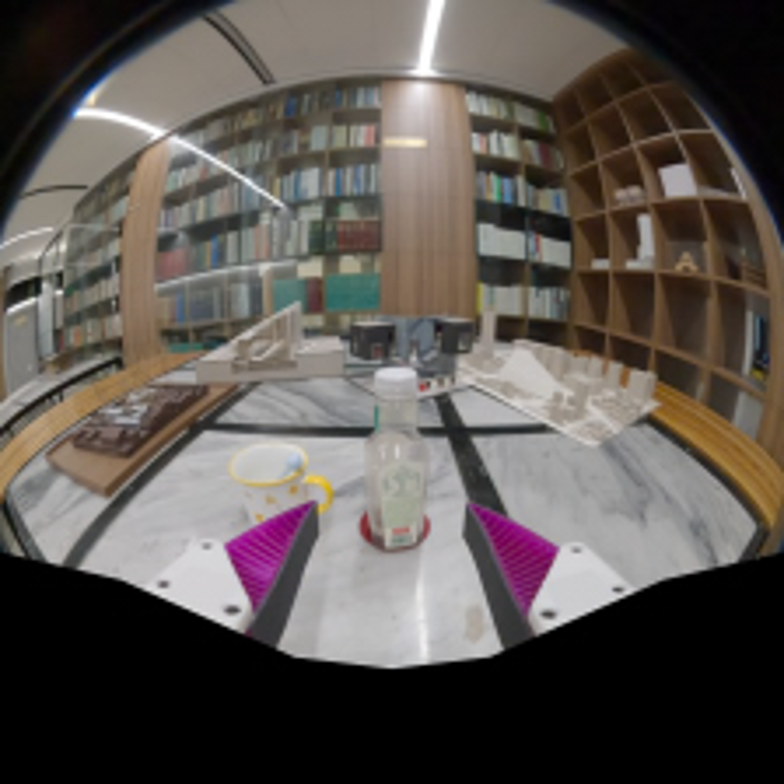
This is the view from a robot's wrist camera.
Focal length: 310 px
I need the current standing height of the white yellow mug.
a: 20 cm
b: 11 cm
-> b: 11 cm
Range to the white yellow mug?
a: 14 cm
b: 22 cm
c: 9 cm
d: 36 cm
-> d: 36 cm
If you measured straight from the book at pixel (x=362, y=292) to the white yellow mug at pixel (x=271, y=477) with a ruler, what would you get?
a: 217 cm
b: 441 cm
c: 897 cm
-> a: 217 cm
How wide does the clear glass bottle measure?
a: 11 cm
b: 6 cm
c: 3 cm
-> b: 6 cm
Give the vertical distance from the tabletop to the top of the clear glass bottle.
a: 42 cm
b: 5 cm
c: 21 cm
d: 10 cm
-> c: 21 cm
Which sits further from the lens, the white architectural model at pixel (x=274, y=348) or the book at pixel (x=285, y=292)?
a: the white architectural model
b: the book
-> b: the book
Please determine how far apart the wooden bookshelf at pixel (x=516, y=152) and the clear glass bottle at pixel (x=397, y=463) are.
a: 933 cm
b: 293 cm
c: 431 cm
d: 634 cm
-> b: 293 cm
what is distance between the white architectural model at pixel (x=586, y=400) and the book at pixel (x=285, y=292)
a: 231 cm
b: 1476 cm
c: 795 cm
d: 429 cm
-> a: 231 cm
